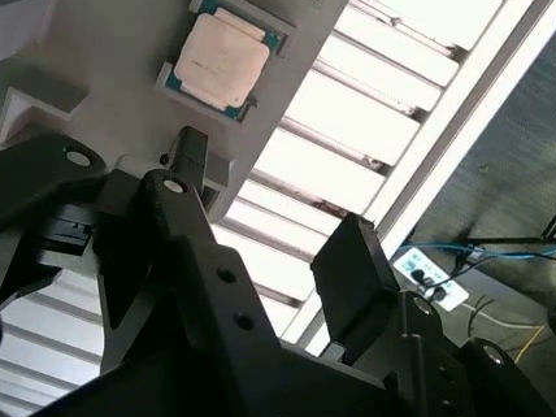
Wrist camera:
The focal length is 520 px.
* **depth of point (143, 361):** 7.3 centimetres
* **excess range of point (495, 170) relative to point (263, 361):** 119.2 centimetres
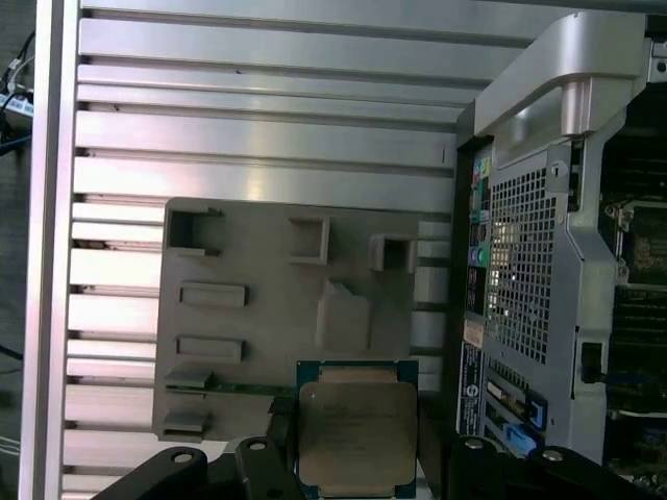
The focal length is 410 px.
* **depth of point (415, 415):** 14.5 centimetres
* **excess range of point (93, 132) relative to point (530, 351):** 11.3 centimetres
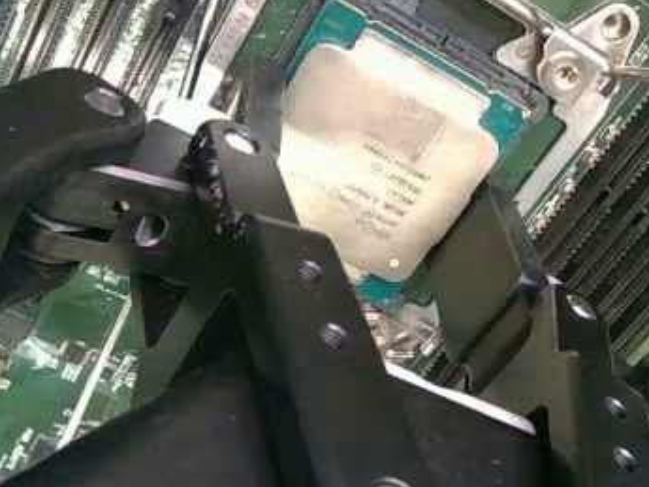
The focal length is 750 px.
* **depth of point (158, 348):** 10.3 centimetres
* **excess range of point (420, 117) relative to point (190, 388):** 6.5 centimetres
